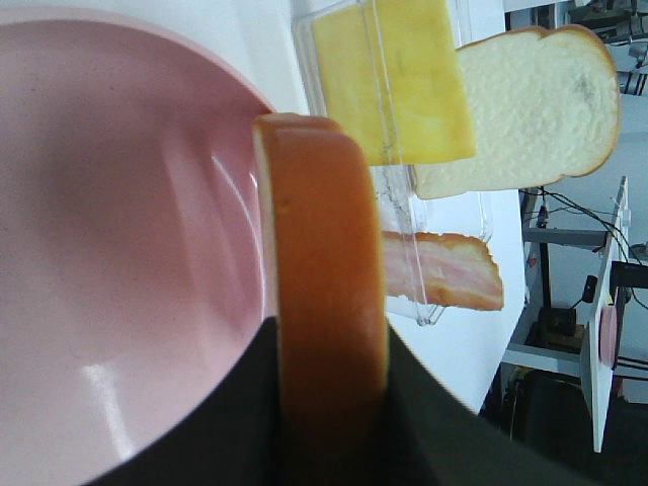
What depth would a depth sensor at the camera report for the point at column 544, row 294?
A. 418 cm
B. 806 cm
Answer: A
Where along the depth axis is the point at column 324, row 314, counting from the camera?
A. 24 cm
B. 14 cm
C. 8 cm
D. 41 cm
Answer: C
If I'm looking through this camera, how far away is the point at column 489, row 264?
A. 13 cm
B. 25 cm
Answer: B
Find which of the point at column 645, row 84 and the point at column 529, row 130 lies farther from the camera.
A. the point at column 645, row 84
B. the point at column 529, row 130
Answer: A
